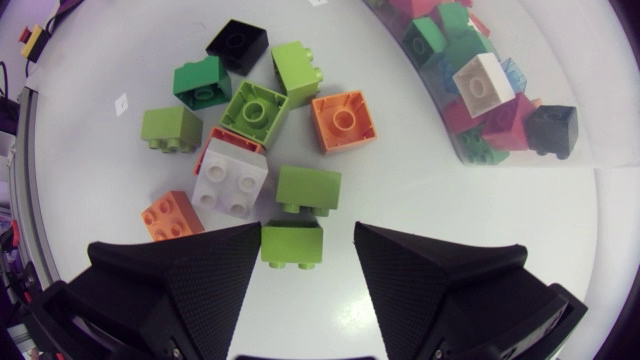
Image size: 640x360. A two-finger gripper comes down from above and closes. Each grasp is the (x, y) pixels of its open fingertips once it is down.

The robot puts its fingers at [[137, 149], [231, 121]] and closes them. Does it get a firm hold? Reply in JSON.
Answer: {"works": true}

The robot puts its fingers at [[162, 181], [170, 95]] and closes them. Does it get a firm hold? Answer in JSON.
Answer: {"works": true}

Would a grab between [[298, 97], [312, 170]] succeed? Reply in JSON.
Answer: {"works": false, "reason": "blocked"}

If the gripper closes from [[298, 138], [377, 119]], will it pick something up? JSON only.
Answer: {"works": true}

